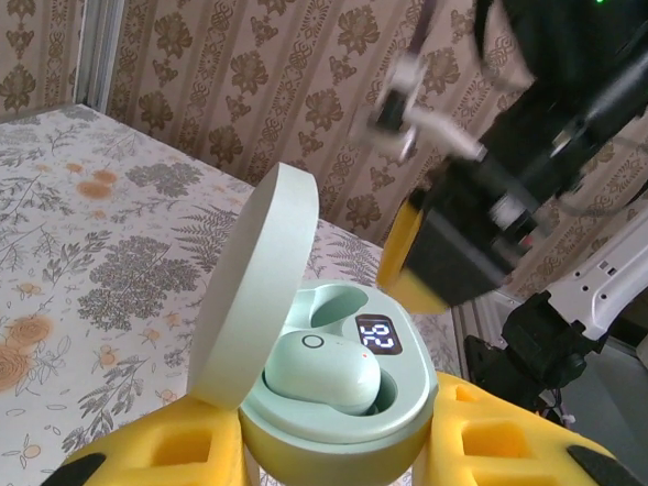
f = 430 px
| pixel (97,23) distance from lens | 0.707 m |
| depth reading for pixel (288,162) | 0.783 m |
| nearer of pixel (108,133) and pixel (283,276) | pixel (283,276) |
